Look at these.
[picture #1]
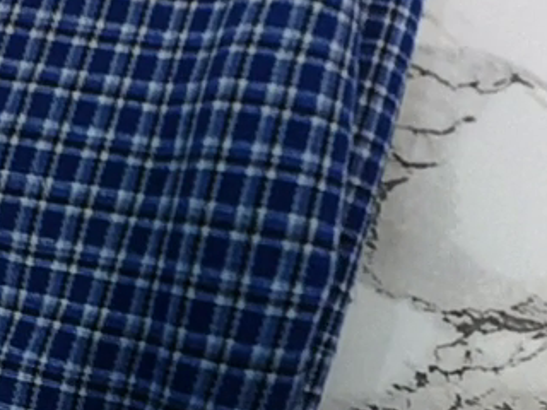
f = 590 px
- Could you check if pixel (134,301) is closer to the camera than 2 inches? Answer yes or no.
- no
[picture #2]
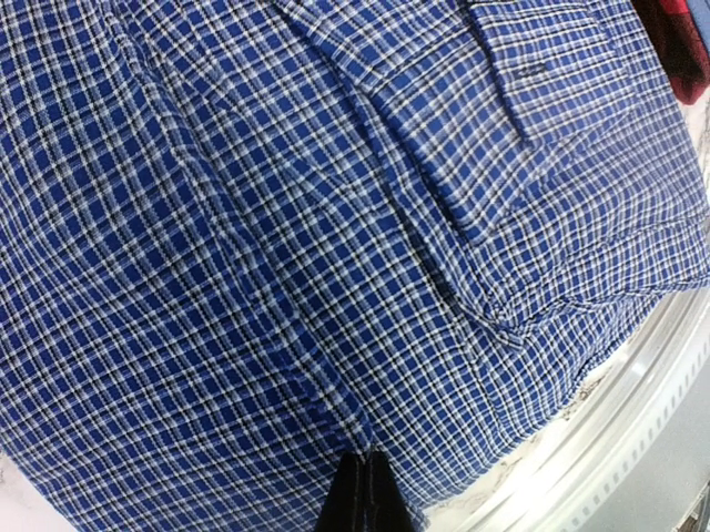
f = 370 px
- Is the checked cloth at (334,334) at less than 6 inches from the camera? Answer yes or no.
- yes
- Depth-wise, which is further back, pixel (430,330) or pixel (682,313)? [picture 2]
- Farther: pixel (682,313)
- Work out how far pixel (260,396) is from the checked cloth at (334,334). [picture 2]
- 1 inch
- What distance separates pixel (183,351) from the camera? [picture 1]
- I'd estimate 4 inches.
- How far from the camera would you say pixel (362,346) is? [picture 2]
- That's 4 inches.
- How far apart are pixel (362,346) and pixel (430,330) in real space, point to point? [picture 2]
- They're about 1 inch apart.
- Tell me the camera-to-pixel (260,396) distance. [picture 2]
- Maybe 4 inches.
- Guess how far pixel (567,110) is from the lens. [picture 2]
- Roughly 4 inches from the viewpoint.
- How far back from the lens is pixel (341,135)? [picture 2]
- It's roughly 4 inches from the lens.
